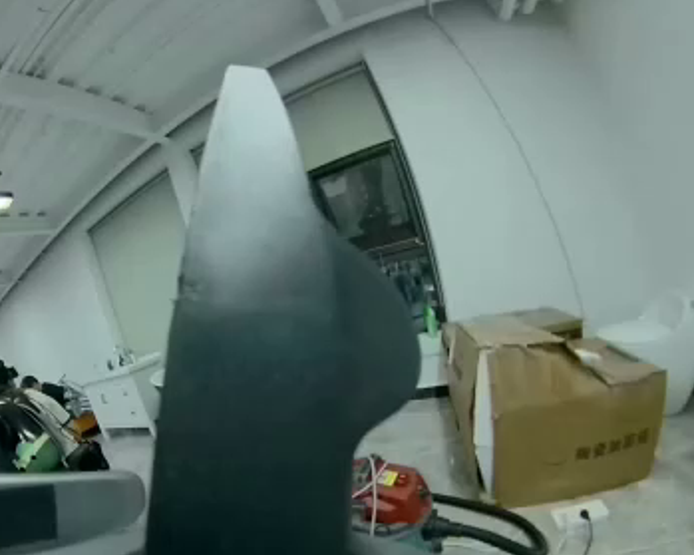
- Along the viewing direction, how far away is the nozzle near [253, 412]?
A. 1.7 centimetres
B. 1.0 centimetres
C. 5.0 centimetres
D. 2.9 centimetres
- C. 5.0 centimetres
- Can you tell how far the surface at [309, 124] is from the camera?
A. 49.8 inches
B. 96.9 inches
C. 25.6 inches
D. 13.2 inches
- B. 96.9 inches
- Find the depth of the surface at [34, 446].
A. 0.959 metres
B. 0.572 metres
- B. 0.572 metres
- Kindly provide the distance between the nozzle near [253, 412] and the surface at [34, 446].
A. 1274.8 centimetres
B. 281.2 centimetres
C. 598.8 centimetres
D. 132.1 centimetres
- D. 132.1 centimetres
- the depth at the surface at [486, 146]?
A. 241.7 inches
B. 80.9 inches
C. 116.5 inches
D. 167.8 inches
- B. 80.9 inches
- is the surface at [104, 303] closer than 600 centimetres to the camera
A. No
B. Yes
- B. Yes
